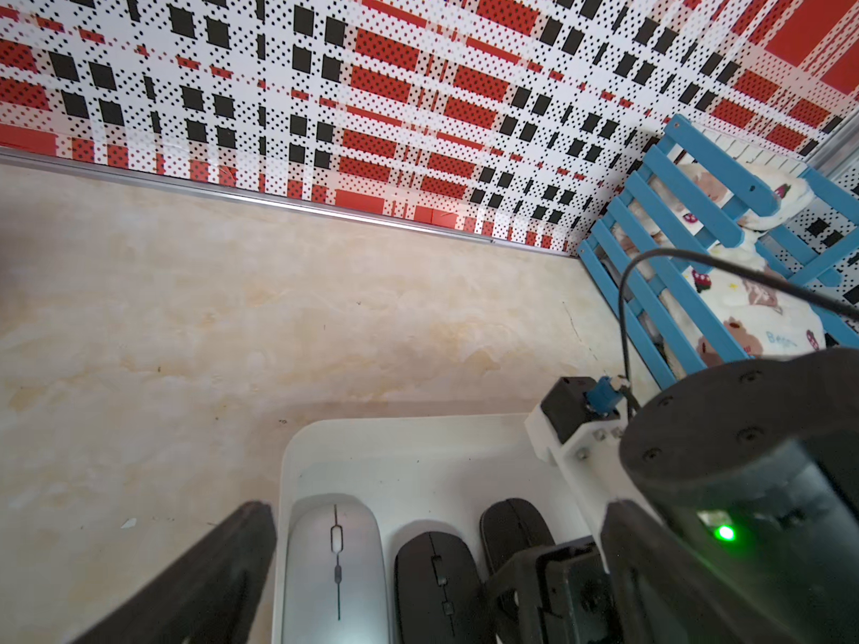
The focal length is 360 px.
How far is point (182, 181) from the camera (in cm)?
41.8
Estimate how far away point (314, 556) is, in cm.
21.6
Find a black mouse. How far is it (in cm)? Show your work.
Pixel: (441, 607)
Endpoints: (395, 592), (481, 586)
Apparent size = sqrt((481 - 395)**2 + (592 - 586)**2) = 86 px
Real size ~ 5.4 cm
Depth = focal length * real size / apparent size = 360 * 5.4 / 86 = 22.6 cm
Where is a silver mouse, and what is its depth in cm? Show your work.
Pixel: (334, 611)
Endpoints: (285, 573), (384, 573)
Apparent size = 384 - 285 = 99 px
Real size ~ 5.7 cm
Depth = focal length * real size / apparent size = 360 * 5.7 / 99 = 20.7 cm
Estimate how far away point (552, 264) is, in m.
0.566
